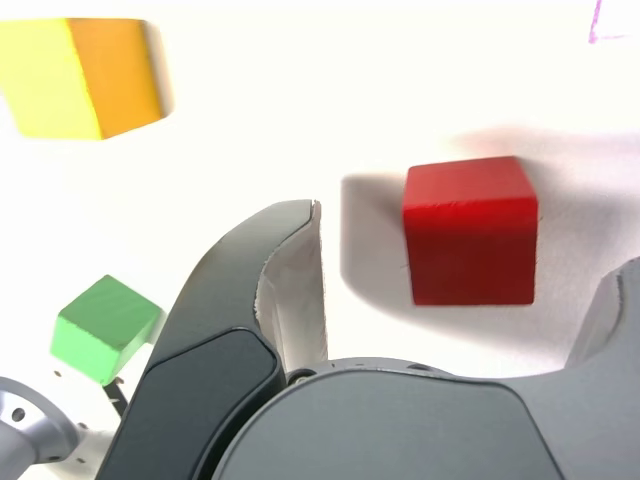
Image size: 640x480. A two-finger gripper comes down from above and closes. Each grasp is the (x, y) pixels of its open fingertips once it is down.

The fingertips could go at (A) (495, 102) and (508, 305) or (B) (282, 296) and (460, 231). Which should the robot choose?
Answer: A

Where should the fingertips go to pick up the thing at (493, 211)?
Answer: [[382, 222], [556, 213]]

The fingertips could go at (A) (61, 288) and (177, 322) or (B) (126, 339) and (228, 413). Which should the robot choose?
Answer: A

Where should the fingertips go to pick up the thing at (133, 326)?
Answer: [[74, 291], [161, 345]]

